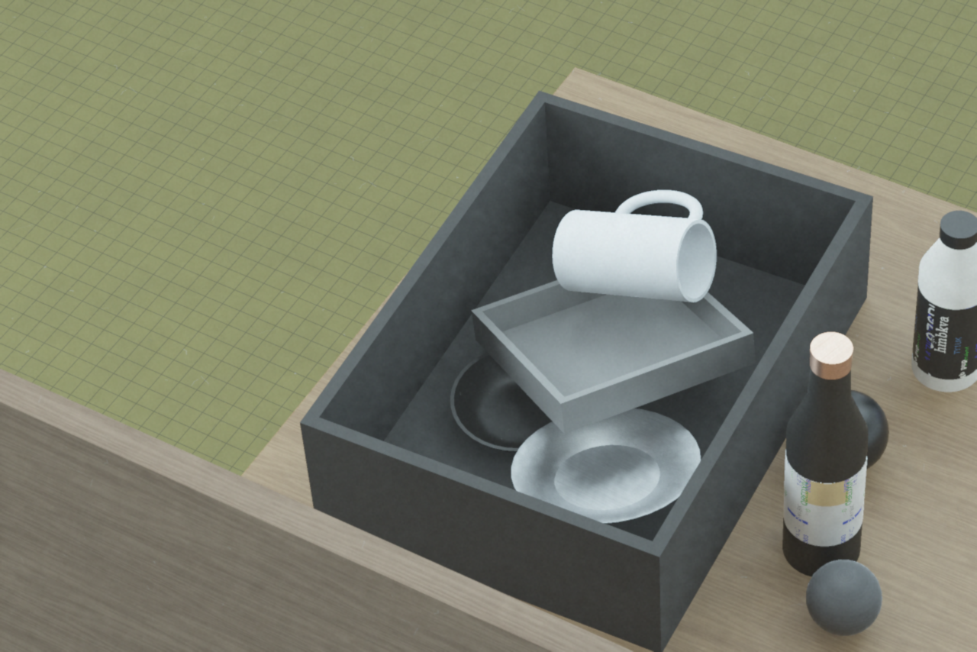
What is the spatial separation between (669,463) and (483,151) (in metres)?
1.210

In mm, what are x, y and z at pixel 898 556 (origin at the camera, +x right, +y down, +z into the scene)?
(315, 177, 2190)

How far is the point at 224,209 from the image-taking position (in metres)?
3.333

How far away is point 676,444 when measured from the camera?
7.301 feet

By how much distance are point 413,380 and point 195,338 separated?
92.9 cm

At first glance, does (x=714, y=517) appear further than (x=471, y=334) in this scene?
No

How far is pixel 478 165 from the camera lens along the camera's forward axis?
3.359 metres

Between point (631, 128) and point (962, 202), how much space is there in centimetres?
101.8

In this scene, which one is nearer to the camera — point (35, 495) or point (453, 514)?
point (35, 495)

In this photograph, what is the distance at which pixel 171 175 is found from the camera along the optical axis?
3376 millimetres

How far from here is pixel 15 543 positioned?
67.68 inches

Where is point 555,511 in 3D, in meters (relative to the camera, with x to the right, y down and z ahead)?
(0.049, 0.136, 2.085)

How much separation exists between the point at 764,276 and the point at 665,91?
41.88 inches

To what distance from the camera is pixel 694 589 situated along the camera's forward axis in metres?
2.167

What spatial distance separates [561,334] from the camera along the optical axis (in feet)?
7.619

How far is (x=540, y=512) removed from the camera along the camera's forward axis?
208.6 cm

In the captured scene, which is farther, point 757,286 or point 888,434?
point 757,286
